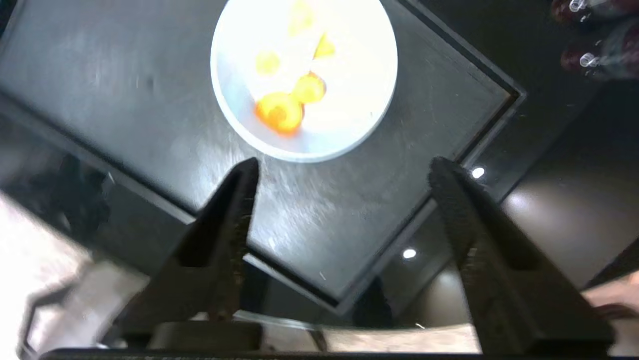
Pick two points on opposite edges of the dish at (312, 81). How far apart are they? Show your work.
Actual span ~ 12.2 cm
Edge pixels: (211, 81), (396, 81)
Span in the image = 396 - 211 = 185 px
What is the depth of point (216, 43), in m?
0.208
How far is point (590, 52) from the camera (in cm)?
25.8
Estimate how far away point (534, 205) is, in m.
0.287
